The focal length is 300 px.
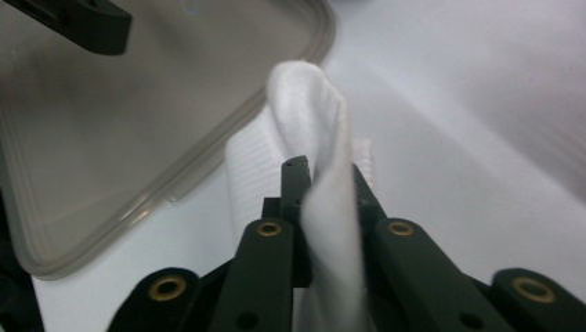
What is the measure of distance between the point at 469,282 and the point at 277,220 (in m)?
0.04

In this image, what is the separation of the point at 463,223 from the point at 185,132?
0.15 meters

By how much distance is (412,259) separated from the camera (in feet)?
0.20

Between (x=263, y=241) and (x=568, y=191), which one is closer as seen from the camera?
(x=263, y=241)

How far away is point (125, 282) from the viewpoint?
158 millimetres

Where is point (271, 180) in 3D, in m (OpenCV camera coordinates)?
(-0.009, 0.006, 0.128)

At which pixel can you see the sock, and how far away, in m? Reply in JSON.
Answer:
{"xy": [311, 116], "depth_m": 0.120}

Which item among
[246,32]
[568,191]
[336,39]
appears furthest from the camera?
[246,32]

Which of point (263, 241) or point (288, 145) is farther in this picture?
point (288, 145)

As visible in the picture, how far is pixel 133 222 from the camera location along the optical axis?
0.551 feet

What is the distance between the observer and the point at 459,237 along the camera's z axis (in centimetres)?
12.1

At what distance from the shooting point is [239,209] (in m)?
0.14

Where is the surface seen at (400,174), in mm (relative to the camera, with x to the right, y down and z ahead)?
(49, 4, 136)

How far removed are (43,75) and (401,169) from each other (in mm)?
276

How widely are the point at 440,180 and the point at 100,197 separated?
0.613ft

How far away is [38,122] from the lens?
0.719ft

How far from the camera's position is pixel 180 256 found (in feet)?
0.51

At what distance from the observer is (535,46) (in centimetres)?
13.7
